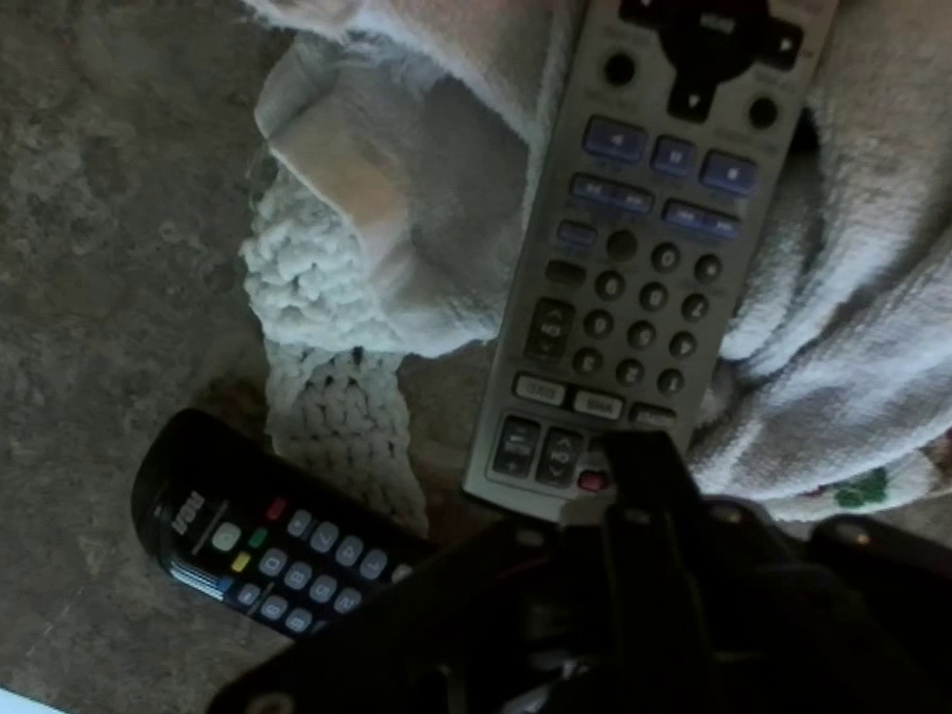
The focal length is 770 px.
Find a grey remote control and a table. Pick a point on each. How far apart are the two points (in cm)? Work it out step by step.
Grey remote control: at (630, 305), depth ≈ 16.8 cm
Table: at (36, 264), depth ≈ 22.6 cm
Offset across the image ≈ 16.6 cm
Depth offset = 22.6 - 16.8 = 5.8 cm
Distance = √(offset across the image² + depth offset²) = √(16.6² + 5.8²) = 17.6 cm
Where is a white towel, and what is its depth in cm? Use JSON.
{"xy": [919, 209], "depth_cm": 16.6}
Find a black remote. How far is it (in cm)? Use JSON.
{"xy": [279, 546], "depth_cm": 22.2}
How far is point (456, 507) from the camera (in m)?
0.257
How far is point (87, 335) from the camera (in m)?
0.234
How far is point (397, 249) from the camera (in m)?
0.182
